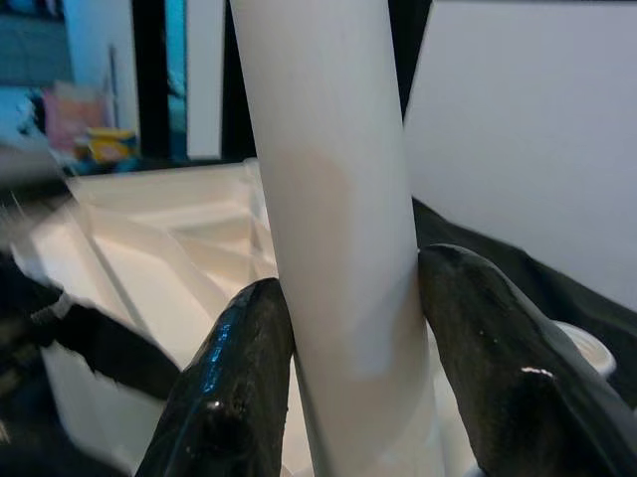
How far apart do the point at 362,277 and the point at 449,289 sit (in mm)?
17

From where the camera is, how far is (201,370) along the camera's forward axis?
0.064 m

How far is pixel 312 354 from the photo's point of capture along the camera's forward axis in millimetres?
87

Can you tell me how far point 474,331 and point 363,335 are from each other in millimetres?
23

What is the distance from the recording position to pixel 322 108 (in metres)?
0.076

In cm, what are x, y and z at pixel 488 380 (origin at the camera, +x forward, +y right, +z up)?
(6.2, 2.6, -2.3)

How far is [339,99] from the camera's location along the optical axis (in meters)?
0.076

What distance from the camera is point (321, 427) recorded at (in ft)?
0.296

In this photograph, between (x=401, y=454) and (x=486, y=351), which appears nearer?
(x=486, y=351)

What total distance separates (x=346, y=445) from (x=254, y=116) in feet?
0.241

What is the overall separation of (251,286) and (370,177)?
3.8cm

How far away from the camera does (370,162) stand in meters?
0.078

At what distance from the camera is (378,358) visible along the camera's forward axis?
0.083 metres

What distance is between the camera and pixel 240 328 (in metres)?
0.074

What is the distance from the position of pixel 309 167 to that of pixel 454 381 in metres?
0.050

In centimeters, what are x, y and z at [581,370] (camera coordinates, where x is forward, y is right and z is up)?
(5.7, 3.7, -1.9)

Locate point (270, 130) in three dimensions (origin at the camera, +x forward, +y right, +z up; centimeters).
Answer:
(8.1, -1.0, 2.1)

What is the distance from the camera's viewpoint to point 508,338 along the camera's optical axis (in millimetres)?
61

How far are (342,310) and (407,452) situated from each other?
0.116 ft
